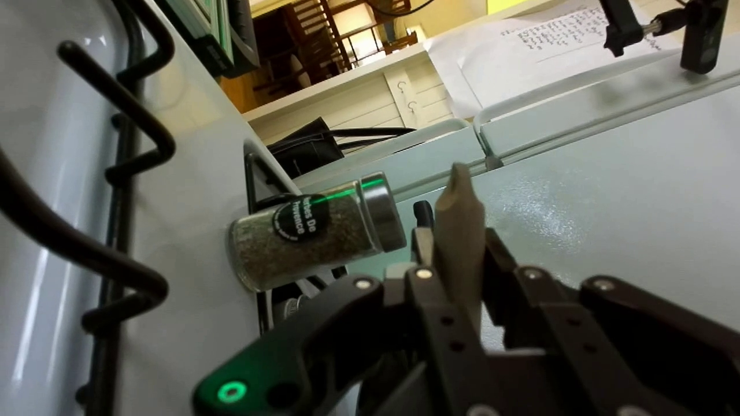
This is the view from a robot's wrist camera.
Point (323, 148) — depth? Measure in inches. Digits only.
60.8
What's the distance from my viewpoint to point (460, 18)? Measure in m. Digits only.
3.613
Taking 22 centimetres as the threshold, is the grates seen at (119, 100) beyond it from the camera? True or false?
False
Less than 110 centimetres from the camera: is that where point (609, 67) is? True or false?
True
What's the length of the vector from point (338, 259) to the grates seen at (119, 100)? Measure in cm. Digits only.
12.4
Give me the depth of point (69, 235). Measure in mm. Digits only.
93
